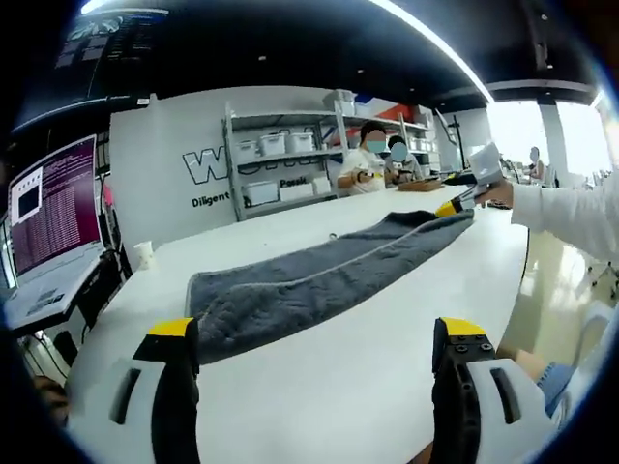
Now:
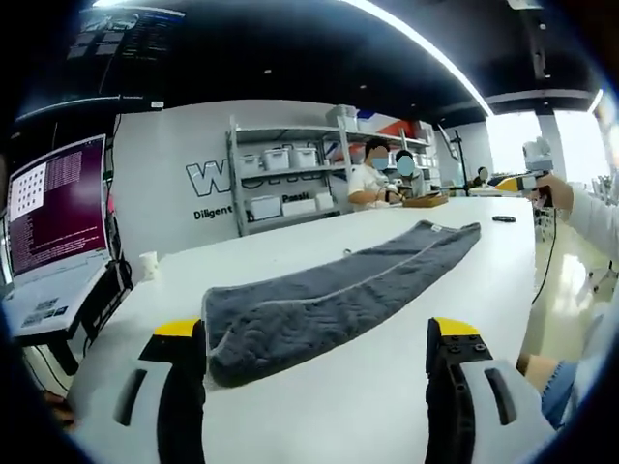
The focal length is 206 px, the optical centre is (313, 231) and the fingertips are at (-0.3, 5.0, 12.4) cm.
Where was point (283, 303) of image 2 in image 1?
[257, 286]
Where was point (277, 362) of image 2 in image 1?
[243, 341]
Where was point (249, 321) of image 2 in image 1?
[223, 303]
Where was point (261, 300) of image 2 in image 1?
[238, 283]
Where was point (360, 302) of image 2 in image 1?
[331, 286]
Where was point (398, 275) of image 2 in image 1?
[378, 259]
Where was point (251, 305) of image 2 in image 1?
[228, 288]
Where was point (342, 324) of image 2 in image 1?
[311, 308]
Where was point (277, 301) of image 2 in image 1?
[252, 284]
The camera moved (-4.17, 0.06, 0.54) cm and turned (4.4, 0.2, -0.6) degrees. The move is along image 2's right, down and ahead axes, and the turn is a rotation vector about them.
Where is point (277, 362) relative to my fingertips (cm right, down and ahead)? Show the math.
Match in image 1: (243, 341)
Lens distortion: too large to triangulate
Estimated depth ≈ 18.1 cm
Right of the camera ≈ -3.8 cm
Down from the camera ≈ 13.7 cm
From the fingertips = (right, down, depth) − fingertips = (-3.8, 13.7, 18.1) − (-0.3, 5.0, 12.4) = (-3.5, 8.7, 5.7) cm
Between the fingers? no
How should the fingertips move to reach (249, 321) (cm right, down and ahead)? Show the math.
Match in image 1: (223, 303)
Lens distortion: too large to triangulate
Estimated depth ≈ 22.7 cm
Right of the camera ≈ -7.9 cm
Down from the camera ≈ 11.1 cm
From the fingertips = (right, down, depth) − fingertips = (-7.9, 11.1, 22.7) − (-0.3, 5.0, 12.4) = (-7.6, 6.1, 10.3) cm
Between the fingers? no
